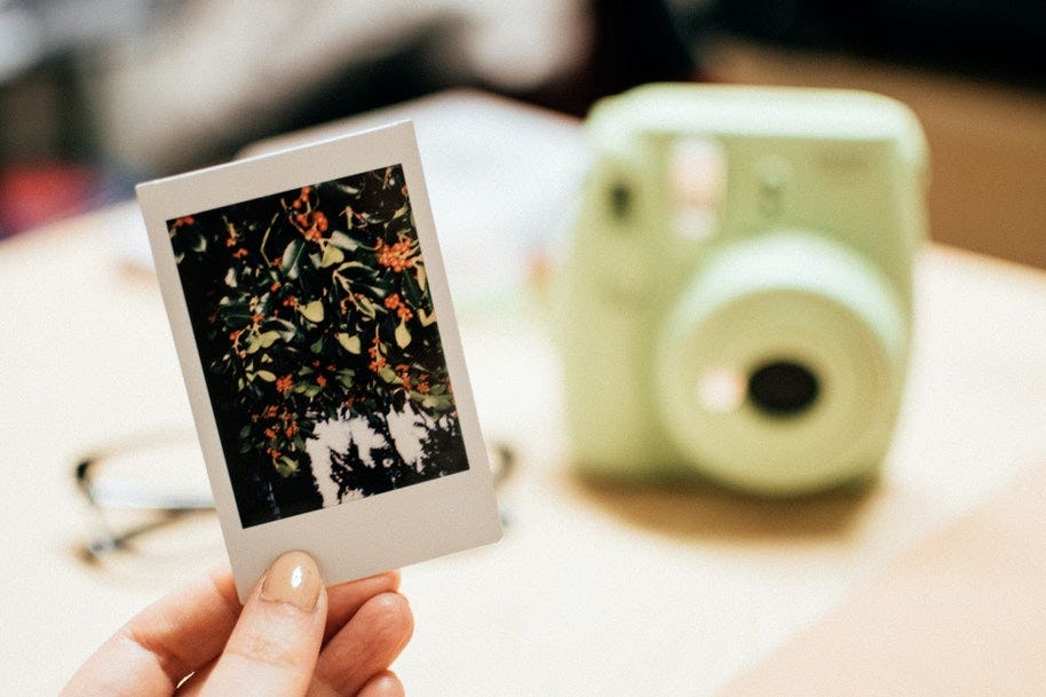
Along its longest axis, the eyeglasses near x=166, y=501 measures 12.7cm.
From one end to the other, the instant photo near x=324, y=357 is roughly 9.7cm.
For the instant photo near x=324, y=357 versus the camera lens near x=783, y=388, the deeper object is the camera lens.
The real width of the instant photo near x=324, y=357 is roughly 6.2cm.
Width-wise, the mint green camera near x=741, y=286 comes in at 11.1cm.
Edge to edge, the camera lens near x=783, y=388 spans 2.0cm.
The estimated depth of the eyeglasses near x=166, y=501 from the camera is 48.7cm.
